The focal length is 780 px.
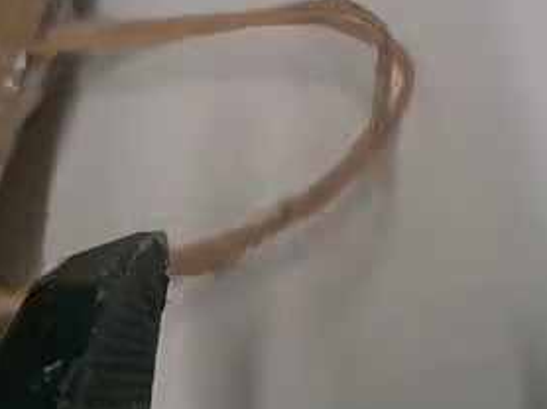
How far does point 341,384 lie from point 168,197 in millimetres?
61

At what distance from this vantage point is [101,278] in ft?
0.275

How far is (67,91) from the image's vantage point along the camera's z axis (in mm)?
207

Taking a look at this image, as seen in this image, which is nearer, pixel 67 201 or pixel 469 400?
pixel 469 400

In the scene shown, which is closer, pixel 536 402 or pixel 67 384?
pixel 67 384

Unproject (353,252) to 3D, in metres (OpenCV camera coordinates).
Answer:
(0.017, 0.010, 0.164)

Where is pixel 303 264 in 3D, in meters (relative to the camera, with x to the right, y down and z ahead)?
(0.007, 0.013, 0.167)

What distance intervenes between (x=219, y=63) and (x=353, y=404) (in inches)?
3.47

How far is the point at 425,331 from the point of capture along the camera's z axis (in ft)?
0.507

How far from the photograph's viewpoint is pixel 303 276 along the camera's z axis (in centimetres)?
16.6

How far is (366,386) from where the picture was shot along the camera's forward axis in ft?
0.507

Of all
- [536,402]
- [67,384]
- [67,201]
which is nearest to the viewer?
[67,384]

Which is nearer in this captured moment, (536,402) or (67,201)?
(536,402)

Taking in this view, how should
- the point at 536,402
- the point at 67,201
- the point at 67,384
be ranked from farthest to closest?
the point at 67,201 → the point at 536,402 → the point at 67,384

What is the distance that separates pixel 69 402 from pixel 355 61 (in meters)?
0.127

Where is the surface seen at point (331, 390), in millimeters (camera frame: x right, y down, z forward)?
(12, 37, 157)

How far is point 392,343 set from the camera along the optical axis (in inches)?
6.13

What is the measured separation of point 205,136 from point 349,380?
67 millimetres

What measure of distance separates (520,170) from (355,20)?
0.177ft

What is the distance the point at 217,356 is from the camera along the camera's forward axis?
0.167m

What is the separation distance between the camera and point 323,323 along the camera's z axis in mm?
162

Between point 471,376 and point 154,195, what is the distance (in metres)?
0.084

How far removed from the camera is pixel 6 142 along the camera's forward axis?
17.8cm
